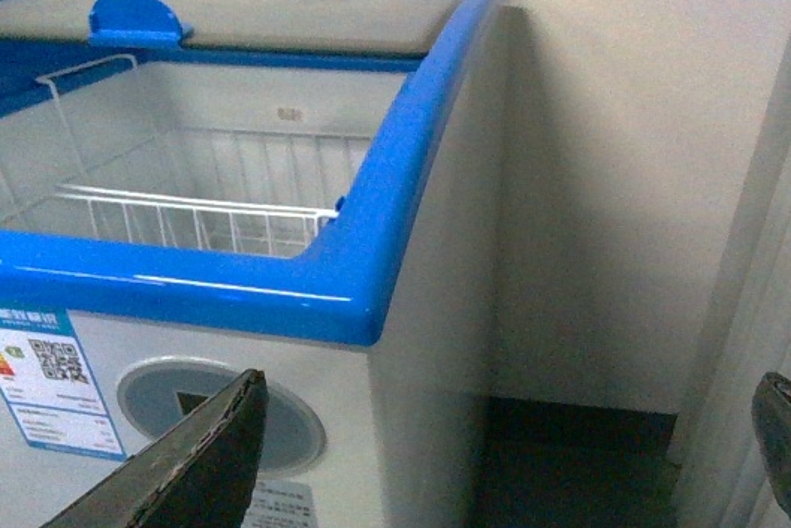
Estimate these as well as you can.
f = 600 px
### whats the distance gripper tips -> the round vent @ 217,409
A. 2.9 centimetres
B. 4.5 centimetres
B.

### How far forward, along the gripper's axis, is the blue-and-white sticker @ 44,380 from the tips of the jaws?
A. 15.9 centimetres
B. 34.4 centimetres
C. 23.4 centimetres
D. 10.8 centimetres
A.

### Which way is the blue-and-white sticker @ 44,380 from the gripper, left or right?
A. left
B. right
A.

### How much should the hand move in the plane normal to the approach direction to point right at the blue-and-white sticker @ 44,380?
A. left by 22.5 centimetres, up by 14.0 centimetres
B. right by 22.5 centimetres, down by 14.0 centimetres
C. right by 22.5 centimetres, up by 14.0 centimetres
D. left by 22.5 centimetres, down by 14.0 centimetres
D.

